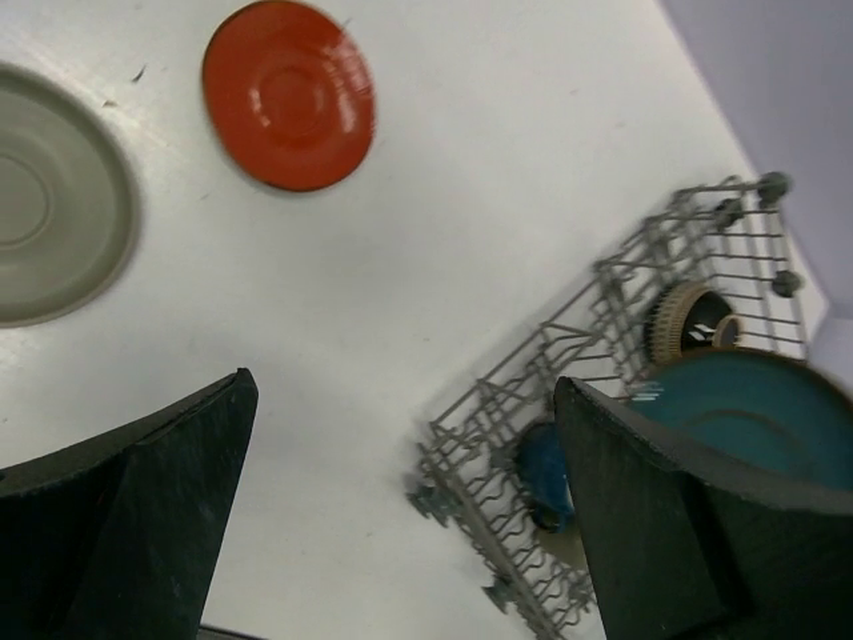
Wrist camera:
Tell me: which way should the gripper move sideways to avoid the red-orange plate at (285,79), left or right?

right

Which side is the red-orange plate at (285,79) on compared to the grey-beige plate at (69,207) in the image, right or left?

right

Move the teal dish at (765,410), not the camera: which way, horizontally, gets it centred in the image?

left

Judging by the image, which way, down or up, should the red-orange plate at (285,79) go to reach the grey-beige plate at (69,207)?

down

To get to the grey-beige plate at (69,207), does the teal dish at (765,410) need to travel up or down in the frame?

up

